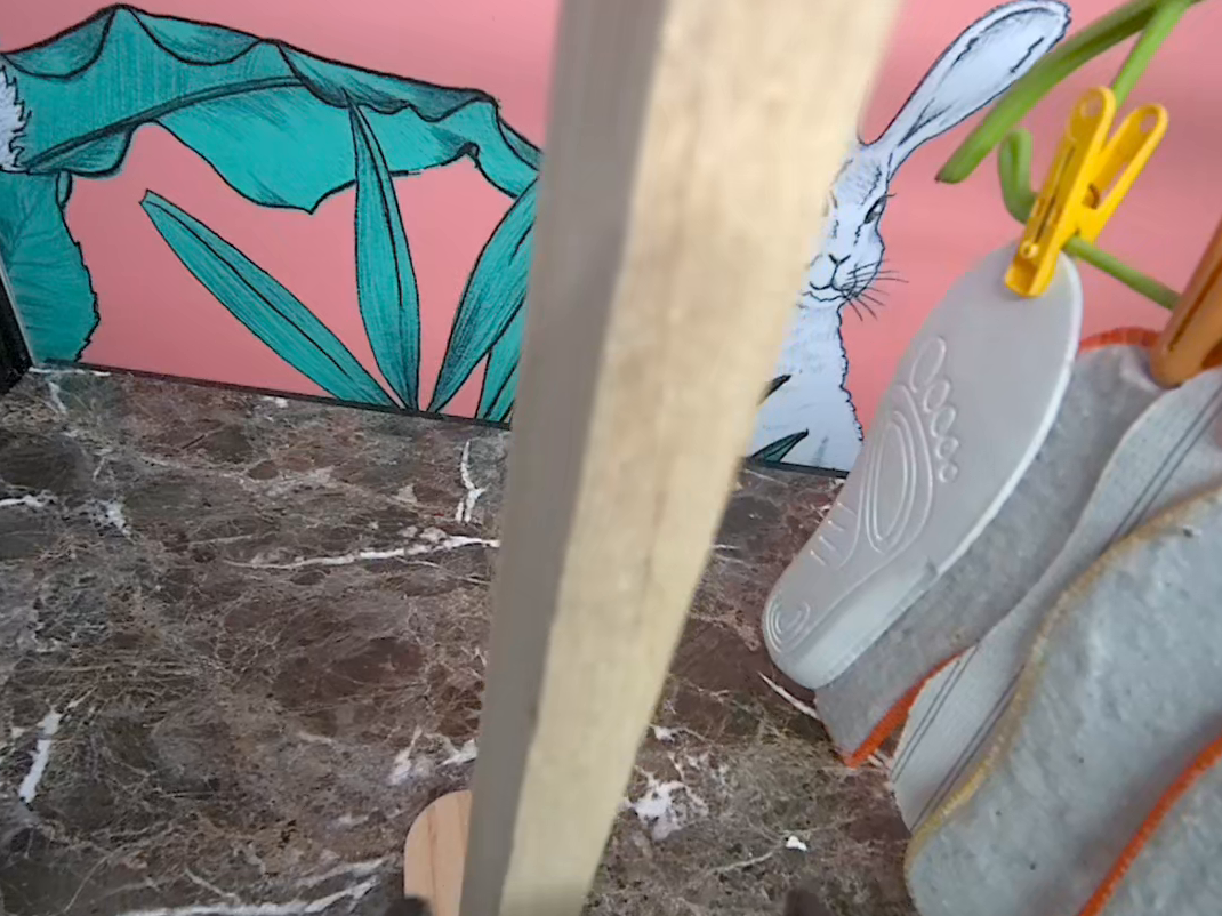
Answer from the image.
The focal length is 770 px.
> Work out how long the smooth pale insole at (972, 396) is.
About 0.157 m
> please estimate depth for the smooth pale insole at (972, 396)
About 0.237 m
